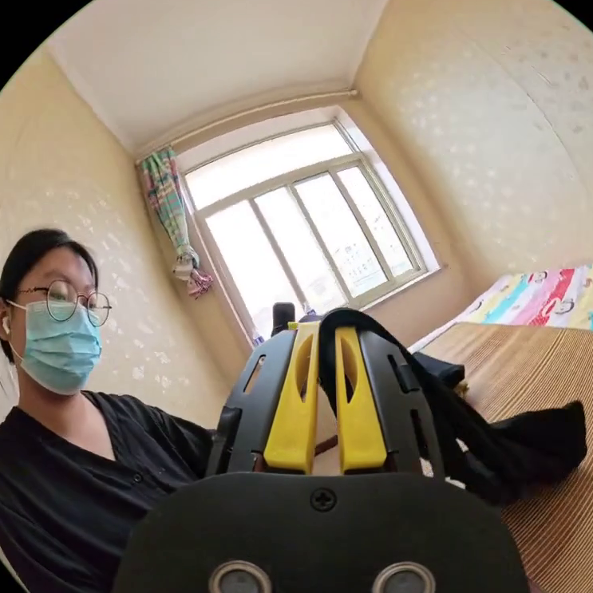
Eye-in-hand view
<question>Tell me the distance between the camera and the spot at pixel (356,214).</question>
<answer>7.1 feet.</answer>
<question>camera to the spot at pixel (488,413) distance pls</question>
<answer>1.6 feet.</answer>
<question>Camera-to-spot at pixel (409,153) range?</question>
<answer>6.2 feet.</answer>
<question>Now find how far the spot at pixel (426,351) is from the spot at pixel (343,179).</question>
<answer>6.3 feet.</answer>
